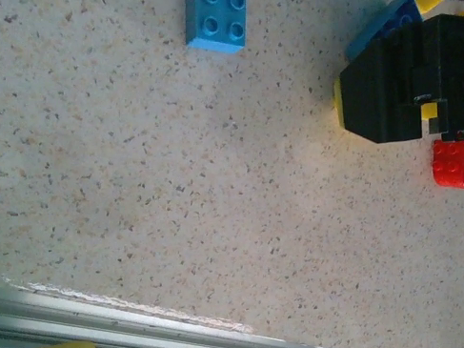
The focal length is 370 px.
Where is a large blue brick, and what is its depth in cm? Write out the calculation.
Location: (214, 21)
Edge pixels: (186, 26), (245, 26)
Size in pixels = 245 - 186 = 59 px
Real size ≈ 3.5 cm
Distance = focal length · real size / size in pixels = 370 · 3.5 / 59 = 21.9 cm
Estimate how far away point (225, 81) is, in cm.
24.4
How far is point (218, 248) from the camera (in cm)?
26.4
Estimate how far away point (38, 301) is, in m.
0.214
